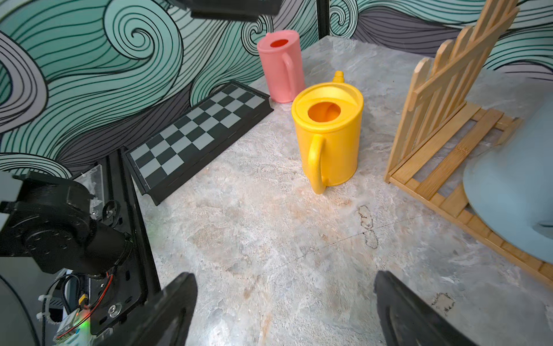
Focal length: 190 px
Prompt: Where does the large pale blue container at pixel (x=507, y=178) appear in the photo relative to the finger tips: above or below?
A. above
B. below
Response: A

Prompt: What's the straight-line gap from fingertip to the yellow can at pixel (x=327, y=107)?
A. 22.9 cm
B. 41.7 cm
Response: A

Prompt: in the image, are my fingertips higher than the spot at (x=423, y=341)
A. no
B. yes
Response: B

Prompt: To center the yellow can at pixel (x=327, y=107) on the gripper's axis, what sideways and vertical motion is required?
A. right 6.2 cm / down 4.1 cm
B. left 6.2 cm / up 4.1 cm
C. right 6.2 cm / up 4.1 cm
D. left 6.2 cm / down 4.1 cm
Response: C

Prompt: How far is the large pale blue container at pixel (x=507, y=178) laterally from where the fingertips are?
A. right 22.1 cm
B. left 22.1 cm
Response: A

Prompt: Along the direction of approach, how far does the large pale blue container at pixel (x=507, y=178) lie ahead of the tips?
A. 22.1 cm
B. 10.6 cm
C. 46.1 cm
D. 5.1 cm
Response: B

